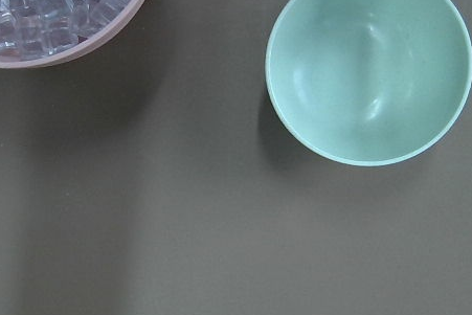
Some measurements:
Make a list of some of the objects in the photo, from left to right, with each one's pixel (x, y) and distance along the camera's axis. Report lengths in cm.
clear plastic ice cube: [29, 40], 33.8 cm
clear plastic ice cube: [59, 34], 33.5 cm
clear plastic ice cube: [83, 25], 33.1 cm

